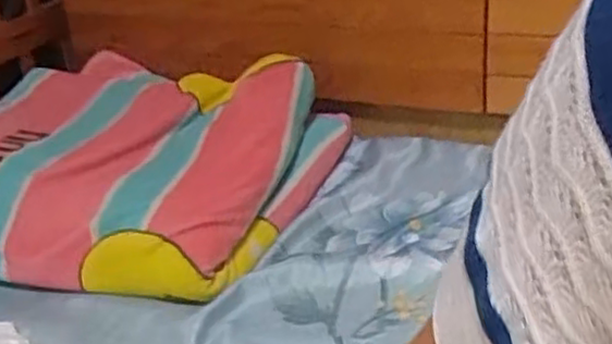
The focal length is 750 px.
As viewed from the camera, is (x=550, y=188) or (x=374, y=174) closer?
(x=550, y=188)

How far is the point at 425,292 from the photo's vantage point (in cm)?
84.3

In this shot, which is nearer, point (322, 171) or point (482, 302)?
point (482, 302)

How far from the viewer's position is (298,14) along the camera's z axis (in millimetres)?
1101

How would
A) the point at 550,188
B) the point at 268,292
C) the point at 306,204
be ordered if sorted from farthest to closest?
1. the point at 306,204
2. the point at 268,292
3. the point at 550,188

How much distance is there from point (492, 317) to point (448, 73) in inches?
32.95

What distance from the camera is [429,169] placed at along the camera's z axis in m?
1.073

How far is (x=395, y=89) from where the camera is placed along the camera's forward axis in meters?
1.087

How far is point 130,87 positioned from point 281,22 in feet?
0.796

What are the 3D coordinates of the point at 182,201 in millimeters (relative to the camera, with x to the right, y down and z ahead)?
(-141, 35, 865)

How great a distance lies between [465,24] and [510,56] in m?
0.076

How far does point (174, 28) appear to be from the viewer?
1.163 metres

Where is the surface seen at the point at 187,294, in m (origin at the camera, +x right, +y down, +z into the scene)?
(-0.135, 0.140, 0.861)

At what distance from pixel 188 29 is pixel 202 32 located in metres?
0.025

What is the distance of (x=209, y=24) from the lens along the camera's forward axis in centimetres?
112.6

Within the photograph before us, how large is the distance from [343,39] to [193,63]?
25.8cm

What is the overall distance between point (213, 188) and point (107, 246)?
0.138 m

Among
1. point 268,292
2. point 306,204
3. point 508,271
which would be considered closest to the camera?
point 508,271

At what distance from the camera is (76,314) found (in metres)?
0.888

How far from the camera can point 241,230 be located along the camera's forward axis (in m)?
0.897

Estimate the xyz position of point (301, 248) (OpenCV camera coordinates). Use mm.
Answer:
(-6, 96, 937)

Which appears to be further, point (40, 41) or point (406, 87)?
point (40, 41)

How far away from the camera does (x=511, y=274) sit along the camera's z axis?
0.229 metres
